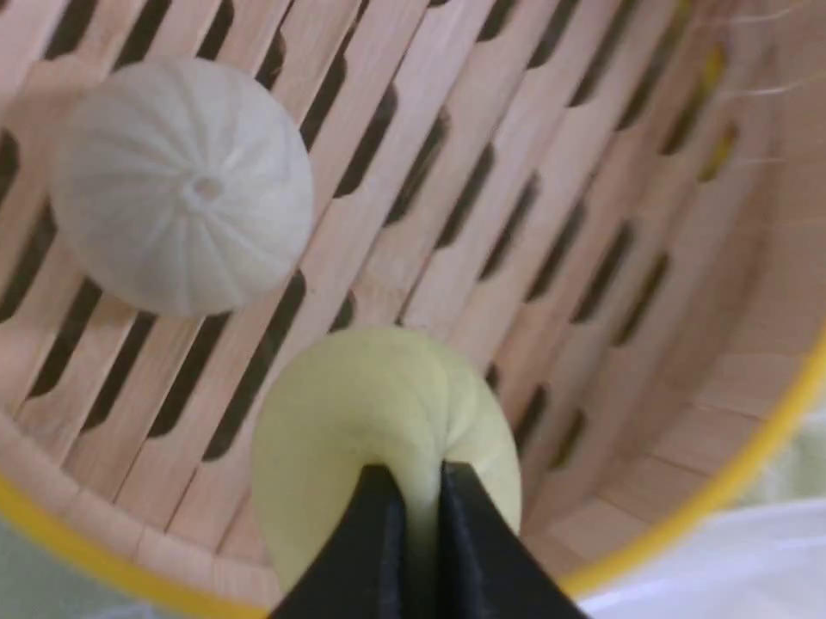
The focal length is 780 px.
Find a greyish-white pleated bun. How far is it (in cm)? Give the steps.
Pixel: (183, 185)
Edge pixels: (48, 186), (313, 186)
Apparent size = 313 - 48 = 265 px
Actual size: about 5.1 cm
Depth = focal length * actual size / apparent size = 780 * 5.1 / 265 = 15.0 cm
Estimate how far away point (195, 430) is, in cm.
18.7
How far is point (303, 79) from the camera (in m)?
0.183
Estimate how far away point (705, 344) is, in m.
0.213
